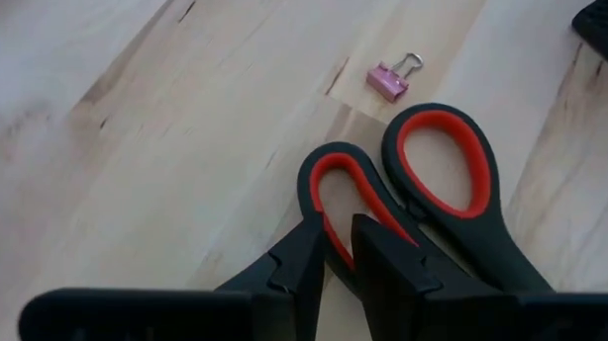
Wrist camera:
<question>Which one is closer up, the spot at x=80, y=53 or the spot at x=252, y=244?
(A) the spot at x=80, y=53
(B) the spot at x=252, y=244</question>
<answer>(B) the spot at x=252, y=244</answer>
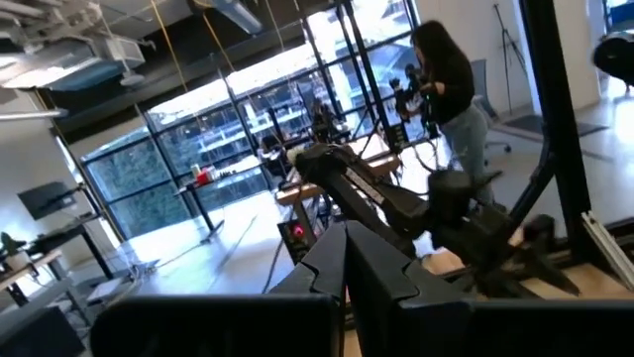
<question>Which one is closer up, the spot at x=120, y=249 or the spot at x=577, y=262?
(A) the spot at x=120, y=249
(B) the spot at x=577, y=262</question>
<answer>(B) the spot at x=577, y=262</answer>
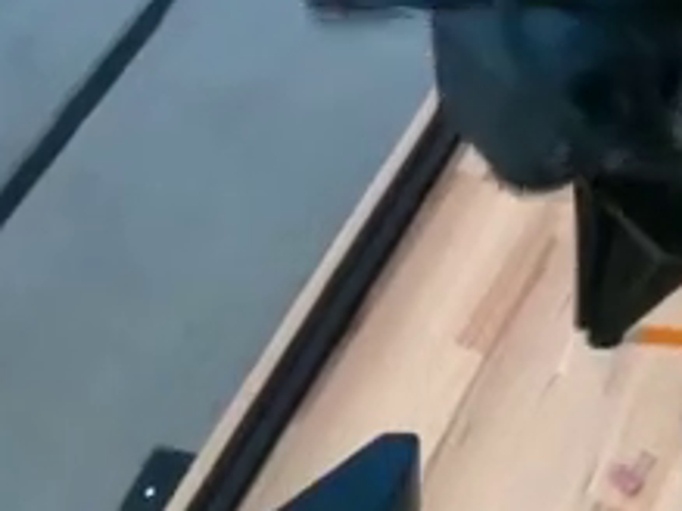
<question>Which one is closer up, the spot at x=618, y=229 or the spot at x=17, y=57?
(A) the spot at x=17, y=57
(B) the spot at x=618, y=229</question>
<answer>(B) the spot at x=618, y=229</answer>
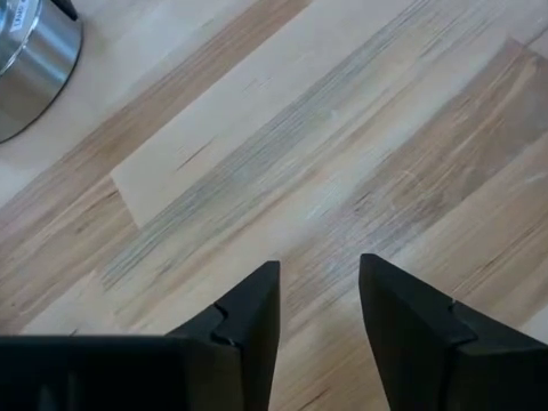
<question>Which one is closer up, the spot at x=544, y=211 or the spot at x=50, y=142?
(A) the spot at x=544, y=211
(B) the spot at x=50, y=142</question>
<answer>(A) the spot at x=544, y=211</answer>
